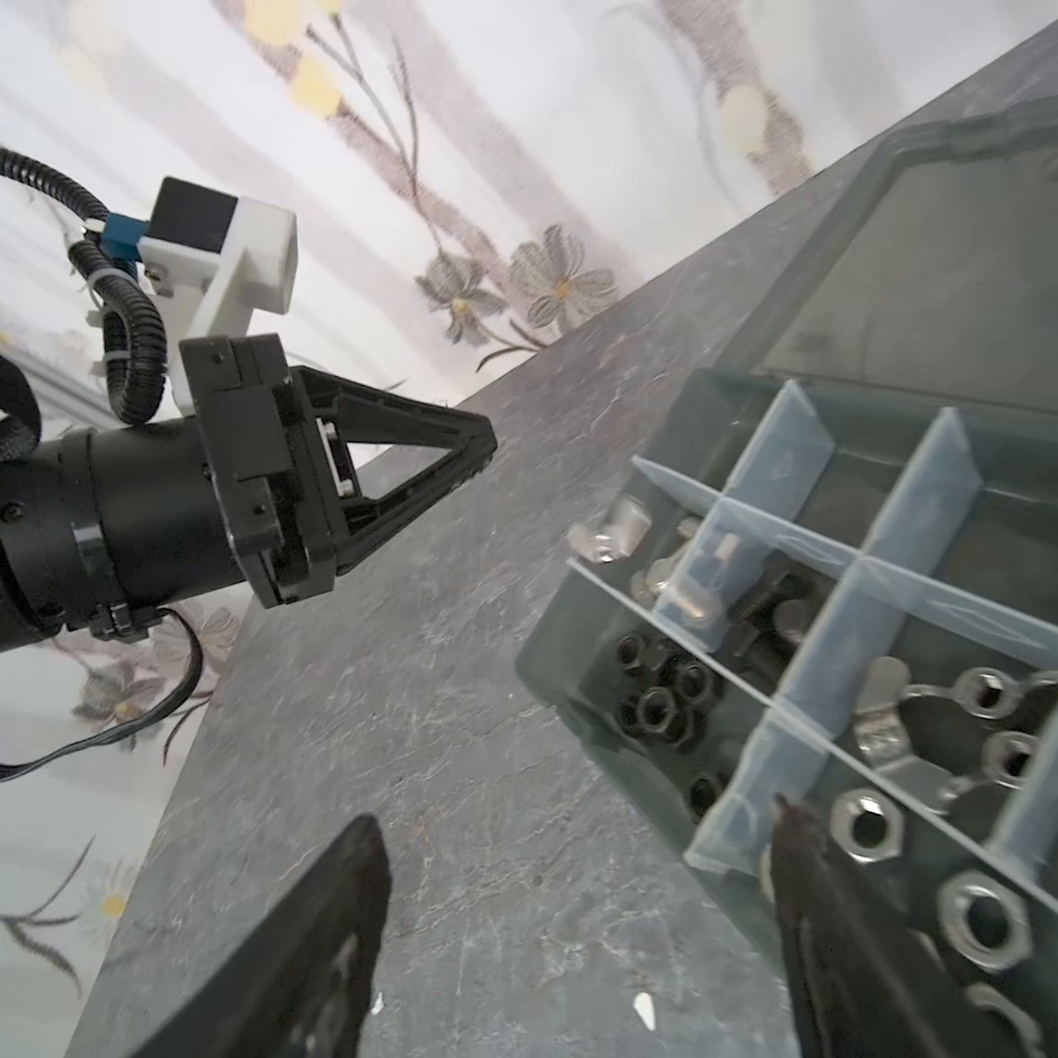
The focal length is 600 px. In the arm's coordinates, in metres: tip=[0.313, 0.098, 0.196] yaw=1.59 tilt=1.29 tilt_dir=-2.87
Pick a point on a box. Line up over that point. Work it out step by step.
Box: pixel (550, 642)
Going straight down, the gripper lands at: (933, 960)
Gap right in the image ≈ -0.138 m
Gap up in the image ≈ 0.148 m
Image right, in the arm's axes = (cos(yaw), sin(yaw)) = (cos(1.59), sin(1.59)) = (-0.019, 1.000)
Image up, in the arm's axes = (-sin(yaw), cos(yaw)) = (-1.000, -0.019)
Move = gap right × image right + gap up × image up = -0.138 × (-0.019, 1.000) + 0.148 × (-1.000, -0.019) = (-0.145, -0.141) m
Target = tip + move = (0.313, 0.098) + (-0.145, -0.141) = (0.168, -0.043) m
Distance to move = √((-0.145)² + (-0.141)²) = 0.202 m
Lined up before the move (within 0.02 m)? 0.202 ≥ 0.02, so no
